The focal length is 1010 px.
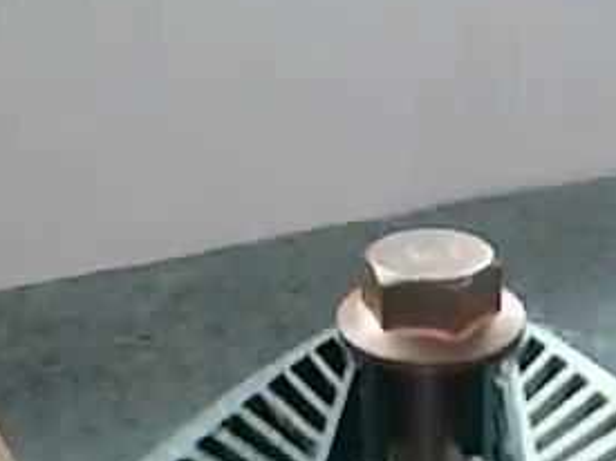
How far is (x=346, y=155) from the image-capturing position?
533 mm

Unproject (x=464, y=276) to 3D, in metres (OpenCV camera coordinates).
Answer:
(0.018, 0.005, 0.114)

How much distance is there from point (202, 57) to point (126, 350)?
0.133 metres

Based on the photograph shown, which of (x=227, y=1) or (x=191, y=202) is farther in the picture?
(x=191, y=202)

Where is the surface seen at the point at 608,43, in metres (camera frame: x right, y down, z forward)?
(0.178, -0.112, 0.582)

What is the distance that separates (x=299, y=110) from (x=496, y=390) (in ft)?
1.311

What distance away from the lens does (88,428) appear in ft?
1.339

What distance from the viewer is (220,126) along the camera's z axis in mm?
488

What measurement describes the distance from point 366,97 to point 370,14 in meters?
0.045

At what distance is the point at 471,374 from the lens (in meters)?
0.115

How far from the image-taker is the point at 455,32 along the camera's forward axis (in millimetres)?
524

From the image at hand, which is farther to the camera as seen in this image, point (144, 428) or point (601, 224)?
point (601, 224)

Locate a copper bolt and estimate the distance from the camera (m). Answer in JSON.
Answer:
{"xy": [426, 323], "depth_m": 0.117}

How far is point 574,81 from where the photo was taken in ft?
1.921

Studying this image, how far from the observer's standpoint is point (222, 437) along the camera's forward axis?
0.101m

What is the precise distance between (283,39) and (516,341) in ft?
1.246

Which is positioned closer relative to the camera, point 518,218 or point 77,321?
point 77,321

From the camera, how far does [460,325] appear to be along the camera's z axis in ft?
0.381
